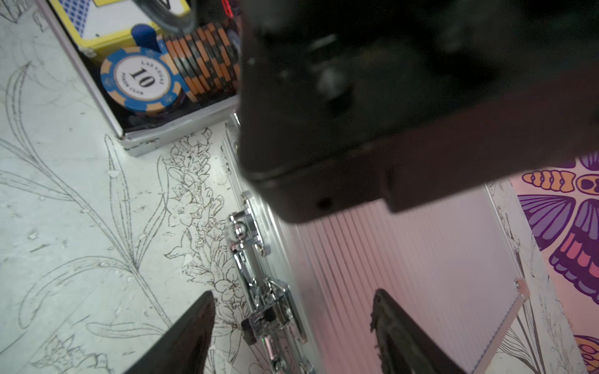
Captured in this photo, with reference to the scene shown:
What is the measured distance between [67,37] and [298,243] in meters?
0.16

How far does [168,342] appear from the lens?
0.218 feet

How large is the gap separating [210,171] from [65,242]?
88 mm

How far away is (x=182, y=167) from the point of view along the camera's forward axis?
0.497 ft

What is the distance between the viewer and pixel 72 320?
11.6cm

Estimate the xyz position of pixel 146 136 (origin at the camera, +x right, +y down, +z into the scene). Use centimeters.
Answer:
(-8.3, -2.5, 11.8)

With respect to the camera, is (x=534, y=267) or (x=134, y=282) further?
(x=534, y=267)

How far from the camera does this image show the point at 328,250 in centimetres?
11.4

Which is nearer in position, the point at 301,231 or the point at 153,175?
the point at 301,231

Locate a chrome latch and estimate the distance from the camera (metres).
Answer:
[269,307], 0.110 metres

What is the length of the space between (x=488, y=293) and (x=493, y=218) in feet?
0.20

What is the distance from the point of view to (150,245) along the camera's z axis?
0.14 meters

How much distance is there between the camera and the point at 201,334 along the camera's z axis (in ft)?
0.27

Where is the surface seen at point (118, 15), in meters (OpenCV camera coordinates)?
(-0.101, -0.091, 0.121)

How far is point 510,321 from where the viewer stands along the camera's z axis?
0.572 ft

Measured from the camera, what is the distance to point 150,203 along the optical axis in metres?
0.14

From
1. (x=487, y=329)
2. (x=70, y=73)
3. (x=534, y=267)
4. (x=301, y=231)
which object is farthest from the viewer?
(x=534, y=267)

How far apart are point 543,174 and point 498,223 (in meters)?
0.27
